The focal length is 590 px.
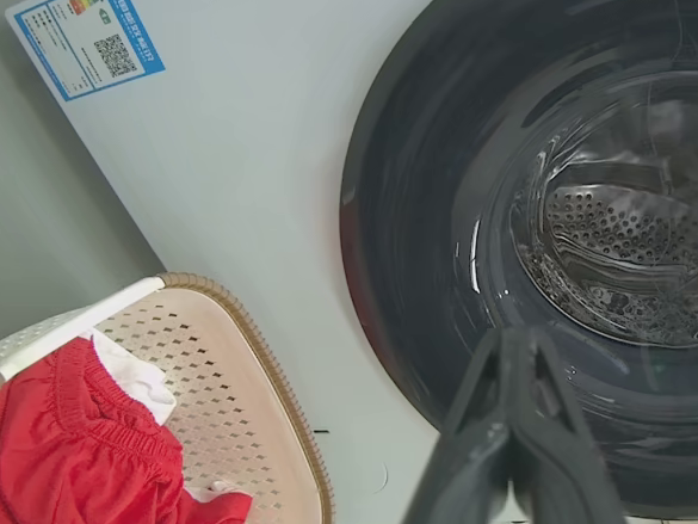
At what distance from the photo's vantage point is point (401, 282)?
1.471 ft

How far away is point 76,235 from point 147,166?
9.4 centimetres

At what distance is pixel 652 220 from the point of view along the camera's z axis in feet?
1.391

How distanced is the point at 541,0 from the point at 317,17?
0.502 feet

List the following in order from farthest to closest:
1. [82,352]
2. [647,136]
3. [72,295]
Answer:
1. [72,295]
2. [82,352]
3. [647,136]

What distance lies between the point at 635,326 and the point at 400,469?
29.0 centimetres

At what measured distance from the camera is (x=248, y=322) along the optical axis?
0.486 m

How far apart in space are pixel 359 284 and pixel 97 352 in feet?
0.692

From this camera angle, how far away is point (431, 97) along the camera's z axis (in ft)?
1.271

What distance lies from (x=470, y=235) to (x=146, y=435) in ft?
0.976

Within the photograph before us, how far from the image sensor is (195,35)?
18.20 inches

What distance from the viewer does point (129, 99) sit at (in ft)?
1.676

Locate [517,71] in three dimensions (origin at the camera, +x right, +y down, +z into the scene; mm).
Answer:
(107, -123, 370)

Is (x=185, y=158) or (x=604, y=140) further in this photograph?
(x=185, y=158)

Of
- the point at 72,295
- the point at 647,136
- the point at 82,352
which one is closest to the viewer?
the point at 647,136

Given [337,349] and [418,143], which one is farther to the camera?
[337,349]

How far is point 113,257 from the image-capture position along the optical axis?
59.0 centimetres

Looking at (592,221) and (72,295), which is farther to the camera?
(72,295)

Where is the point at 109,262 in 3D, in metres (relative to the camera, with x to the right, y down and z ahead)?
(-0.207, 0.003, 0.585)

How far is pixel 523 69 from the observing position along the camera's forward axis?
0.368 meters

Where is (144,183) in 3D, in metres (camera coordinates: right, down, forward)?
(-0.162, -0.063, 0.543)

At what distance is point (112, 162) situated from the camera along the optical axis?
1.794ft

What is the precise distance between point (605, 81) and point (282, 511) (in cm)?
44.6
